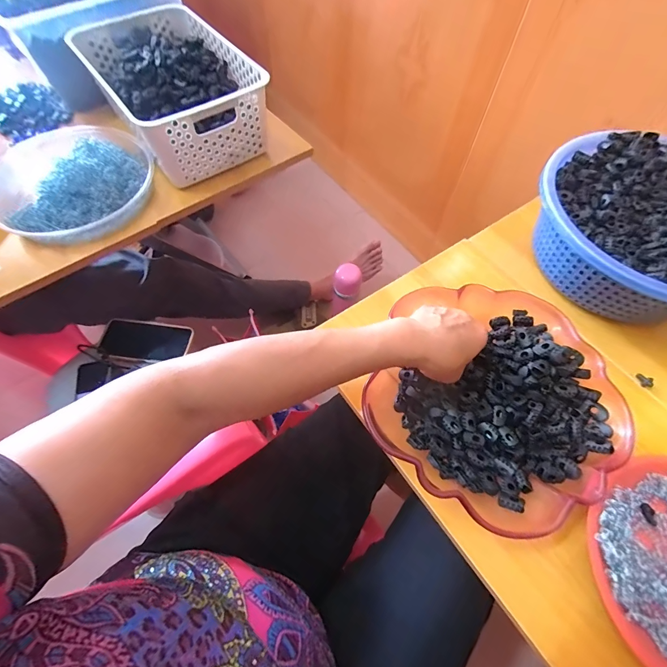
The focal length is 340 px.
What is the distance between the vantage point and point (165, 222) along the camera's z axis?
51.7 centimetres

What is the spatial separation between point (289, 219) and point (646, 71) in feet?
3.49

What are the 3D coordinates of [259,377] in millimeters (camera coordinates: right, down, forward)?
(-58, 35, 265)

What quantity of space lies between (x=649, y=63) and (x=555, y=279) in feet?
1.17

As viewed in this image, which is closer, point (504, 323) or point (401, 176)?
point (504, 323)

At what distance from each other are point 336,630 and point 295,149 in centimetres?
68.5

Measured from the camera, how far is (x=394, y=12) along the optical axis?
781 mm

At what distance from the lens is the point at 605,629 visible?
292 mm

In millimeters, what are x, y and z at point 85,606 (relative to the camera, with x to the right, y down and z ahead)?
(-136, 149, 182)

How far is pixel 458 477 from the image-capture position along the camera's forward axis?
325 mm

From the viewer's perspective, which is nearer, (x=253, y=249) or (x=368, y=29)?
(x=368, y=29)

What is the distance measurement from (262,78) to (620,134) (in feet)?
1.64

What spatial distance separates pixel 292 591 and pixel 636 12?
33.83 inches

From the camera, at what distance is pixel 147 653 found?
0.604 feet

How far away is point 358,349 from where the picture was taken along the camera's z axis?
28.8 cm

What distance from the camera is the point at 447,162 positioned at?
0.86 meters

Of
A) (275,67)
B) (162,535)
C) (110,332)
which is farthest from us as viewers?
(275,67)

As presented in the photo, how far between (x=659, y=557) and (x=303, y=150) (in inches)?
27.47

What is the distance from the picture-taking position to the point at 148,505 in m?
0.36

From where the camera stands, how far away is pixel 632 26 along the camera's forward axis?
50.2 cm

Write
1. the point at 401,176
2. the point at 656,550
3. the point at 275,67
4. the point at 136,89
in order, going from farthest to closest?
the point at 275,67 → the point at 401,176 → the point at 136,89 → the point at 656,550

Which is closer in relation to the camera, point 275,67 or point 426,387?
point 426,387

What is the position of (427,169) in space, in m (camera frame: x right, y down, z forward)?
(0.252, -0.438, 0.934)
